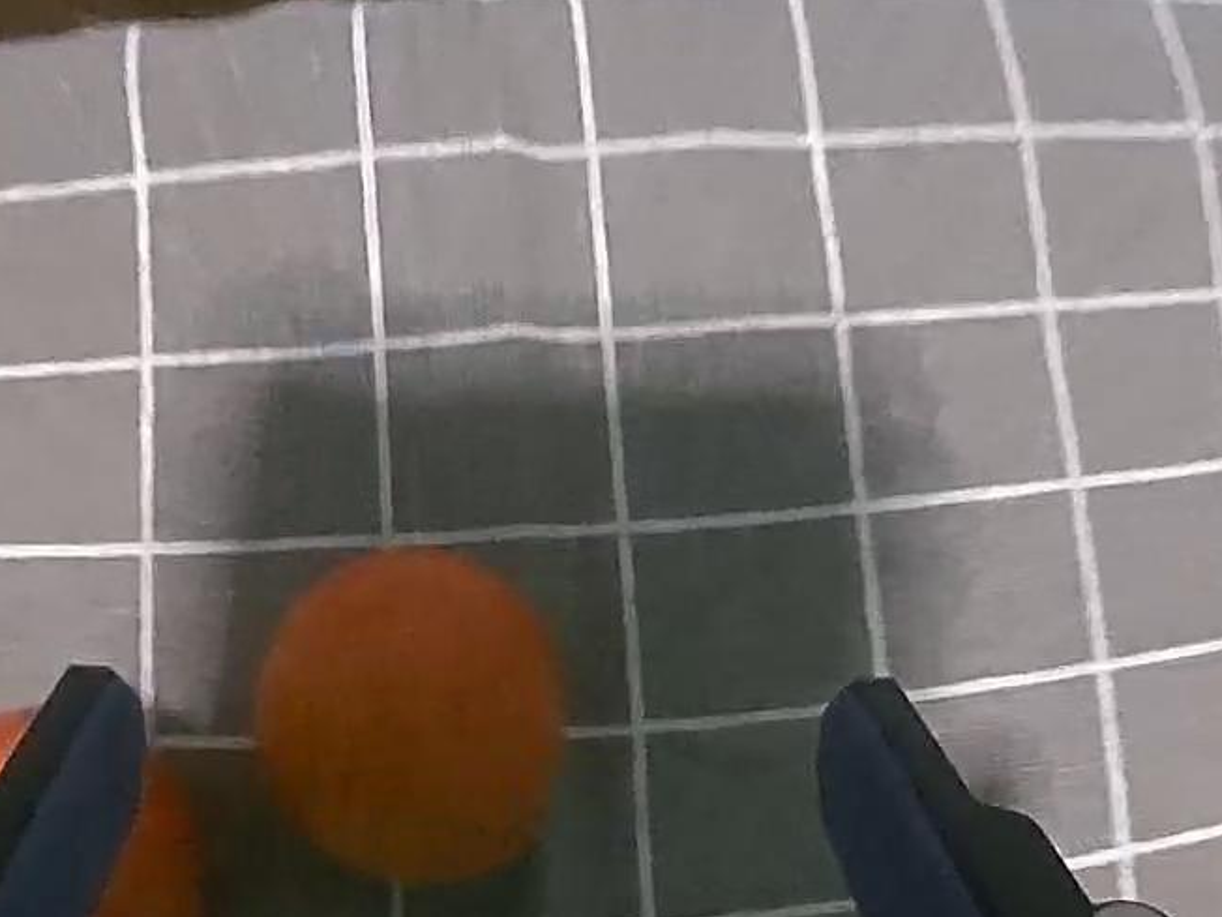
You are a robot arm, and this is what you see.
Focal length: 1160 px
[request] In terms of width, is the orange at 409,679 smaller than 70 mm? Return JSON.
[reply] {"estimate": true}
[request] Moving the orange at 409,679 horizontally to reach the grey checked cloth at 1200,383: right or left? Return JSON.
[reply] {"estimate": "right"}
